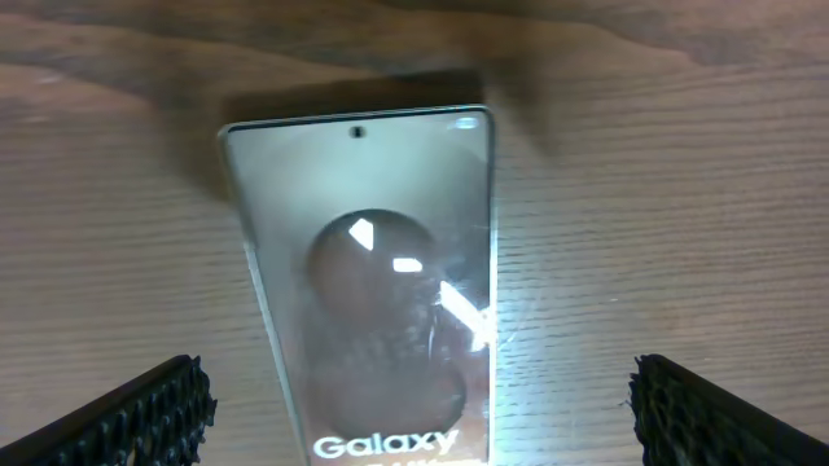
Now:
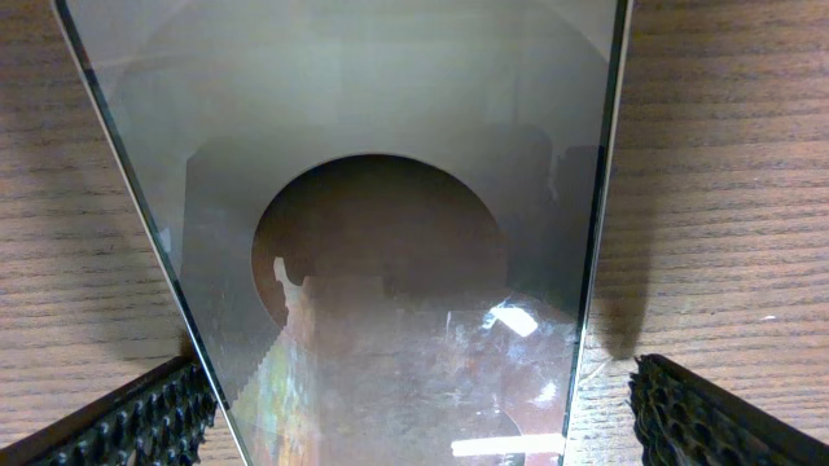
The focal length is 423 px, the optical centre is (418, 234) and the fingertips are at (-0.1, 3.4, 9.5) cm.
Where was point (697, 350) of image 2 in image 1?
[573, 322]
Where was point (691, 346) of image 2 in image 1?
[568, 319]
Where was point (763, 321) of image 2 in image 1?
[610, 303]
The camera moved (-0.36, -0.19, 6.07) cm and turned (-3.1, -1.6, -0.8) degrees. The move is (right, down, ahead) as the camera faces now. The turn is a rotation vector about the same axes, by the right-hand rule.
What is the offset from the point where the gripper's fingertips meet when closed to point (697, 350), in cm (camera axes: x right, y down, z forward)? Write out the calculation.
In image 1: (573, 322)
Lens distortion: small
With the camera's turn undone = (573, 322) rotated by (3.1, 1.6, 0.8) degrees = (584, 301)
Parallax in x = 584 - 697 = -113 px
Pixels from centre = 584 - 418 = 166 px
Depth = (focal length * move right - pixels from centre * move ahead) / parallax = (423 * (-0.36) - 166 * 6.07) / (-113) = (-152.28 - 1007.62) / (-113) = -1159.9 / (-113) = 10.3 cm
Right of the camera = (x - centre x) * depth / focal length = (697 - 418) * 10.3 / 423 = 6.8 cm
Down from the camera = (y - centre y) * depth / focal length = (350 - 234) * 10.3 / 423 = 2.8 cm
From the fingertips = (right, down, depth) - fingertips = (6.8, 2.8, 10.3) - (-0.1, 3.4, 9.5) = (6.9, -0.6, 0.8) cm
Would the fingertips close on that exact spot? no
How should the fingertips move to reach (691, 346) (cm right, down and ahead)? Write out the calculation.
In image 1: (568, 319)
Lens distortion: small
With the camera's turn undone = (568, 319) rotated by (3.1, 1.6, 0.8) degrees = (579, 298)
Parallax in x = 579 - 691 = -112 px
Pixels from centre = 579 - 418 = 161 px
Depth = (focal length * move right - pixels from centre * move ahead) / parallax = (423 * (-0.36) - 161 * 6.07) / (-112) = (-152.28 - 977.27) / (-112) = -1129.55 / (-112) = 10.1 cm
Right of the camera = (x - centre x) * depth / focal length = (691 - 418) * 10.1 / 423 = 6.5 cm
Down from the camera = (y - centre y) * depth / focal length = (346 - 234) * 10.1 / 423 = 2.7 cm
From the fingertips = (right, down, depth) - fingertips = (6.5, 2.7, 10.1) - (-0.1, 3.4, 9.5) = (6.6, -0.7, 0.6) cm
Would the fingertips close on that exact spot? no
